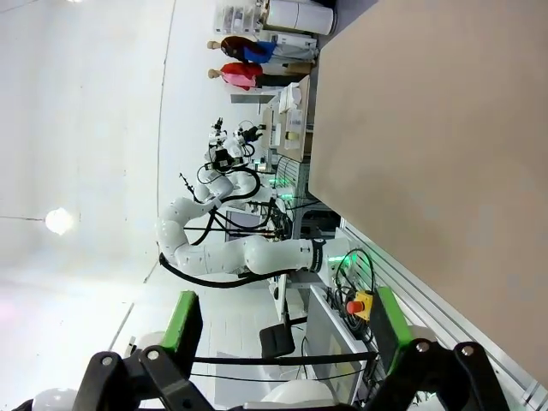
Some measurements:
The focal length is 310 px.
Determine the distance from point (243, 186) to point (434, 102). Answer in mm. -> About 956 mm
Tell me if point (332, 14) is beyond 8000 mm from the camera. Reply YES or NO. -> NO
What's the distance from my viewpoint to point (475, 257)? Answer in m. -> About 0.366 m
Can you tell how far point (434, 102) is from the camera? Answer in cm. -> About 46.5 cm
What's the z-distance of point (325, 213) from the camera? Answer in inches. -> About 91.3 in
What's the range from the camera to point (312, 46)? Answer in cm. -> About 445.6 cm
